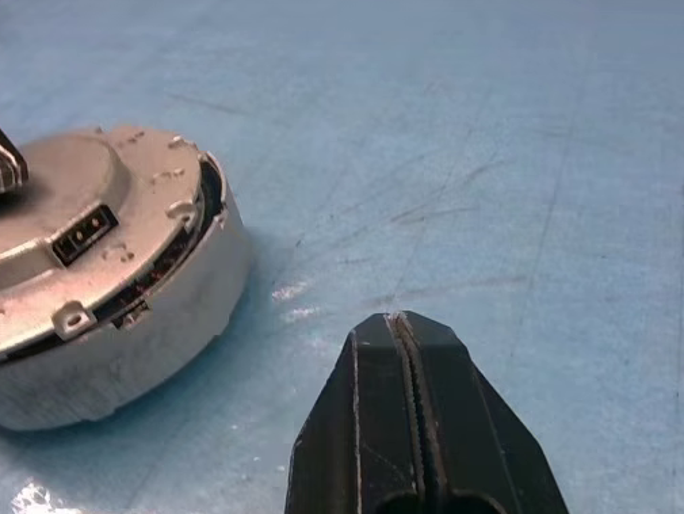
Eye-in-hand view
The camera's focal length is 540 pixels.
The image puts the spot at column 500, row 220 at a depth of 18 cm.
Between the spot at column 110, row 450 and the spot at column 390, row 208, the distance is 12 cm.
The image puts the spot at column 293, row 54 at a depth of 29 cm.
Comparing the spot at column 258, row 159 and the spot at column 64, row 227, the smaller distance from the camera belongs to the spot at column 64, row 227.
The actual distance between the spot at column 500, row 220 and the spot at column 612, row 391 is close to 7 cm.
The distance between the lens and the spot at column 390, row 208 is 19 cm.
